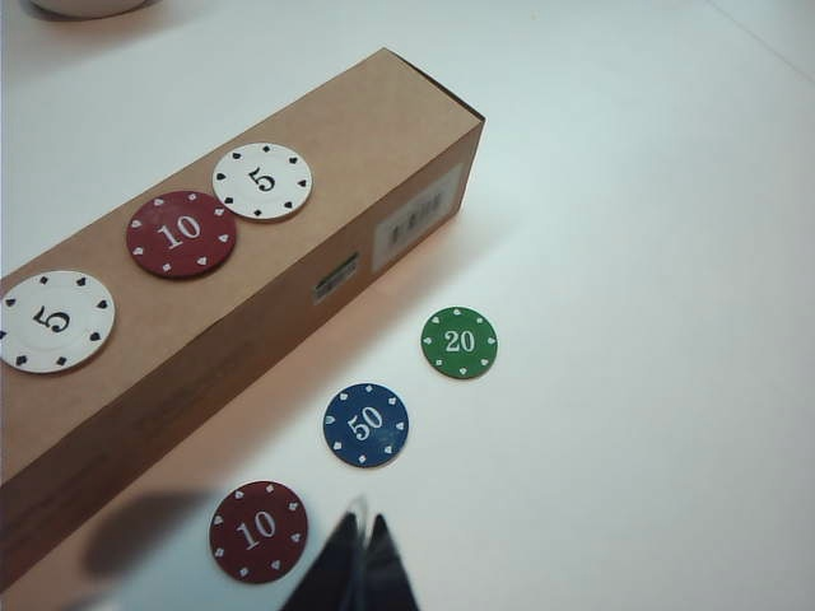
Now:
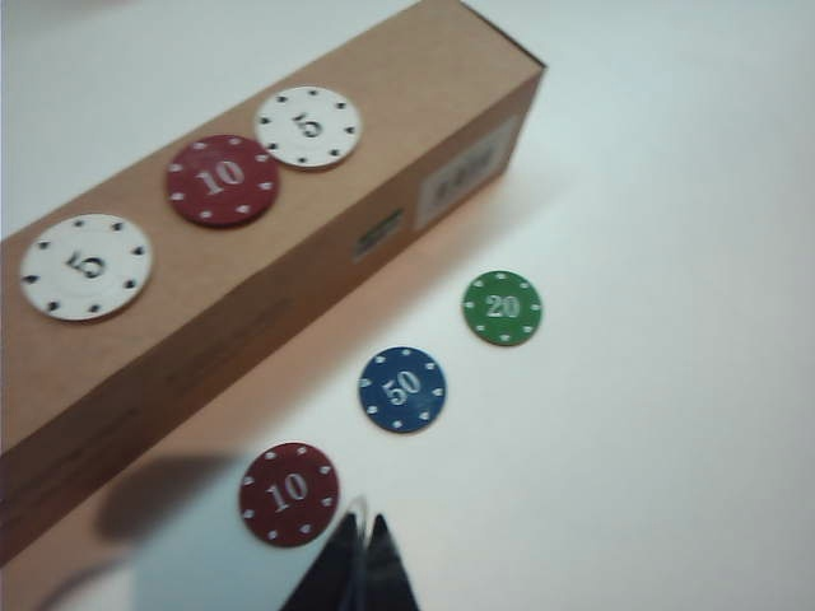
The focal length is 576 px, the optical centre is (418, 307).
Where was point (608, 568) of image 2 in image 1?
[568, 586]
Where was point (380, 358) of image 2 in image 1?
[343, 395]
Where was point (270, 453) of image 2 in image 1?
[239, 492]
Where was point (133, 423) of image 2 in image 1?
[101, 470]
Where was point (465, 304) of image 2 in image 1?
[423, 341]
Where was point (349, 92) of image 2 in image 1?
[301, 147]
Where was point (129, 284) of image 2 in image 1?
[94, 336]
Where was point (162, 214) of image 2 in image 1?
[124, 268]
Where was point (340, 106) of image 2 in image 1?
[292, 160]
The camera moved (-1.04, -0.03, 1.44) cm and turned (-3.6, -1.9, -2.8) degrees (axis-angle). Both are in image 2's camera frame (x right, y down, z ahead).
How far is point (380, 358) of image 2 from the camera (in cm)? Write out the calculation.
In image 1: (343, 395)
Lens distortion: small
Corrected for the turn = (343, 395) rotated by (3.6, 1.9, 2.8) degrees = (360, 355)
Parallax in x = 360 - 380 = -20 px
Pixels from centre = 360 - 418 = -58 px
Depth = (focal length * move right - pixels from centre * move ahead) / parallax = (576 * (-1.04) - (-58) * 1.44) / (-20) = (-599.04 - (-83.52)) / (-20) = -515.52 / (-20) = 25.8 cm
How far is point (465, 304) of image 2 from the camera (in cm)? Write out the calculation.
In image 1: (423, 341)
Lens distortion: small
Corrected for the turn = (423, 341) rotated by (3.6, 1.9, 2.8) degrees = (441, 305)
Parallax in x = 441 - 465 = -24 px
Pixels from centre = 441 - 418 = 23 px
Depth = (focal length * move right - pixels from centre * move ahead) / parallax = (576 * (-1.04) - 23 * 1.44) / (-24) = (-599.04 - 33.12) / (-24) = -632.16 / (-24) = 26.3 cm
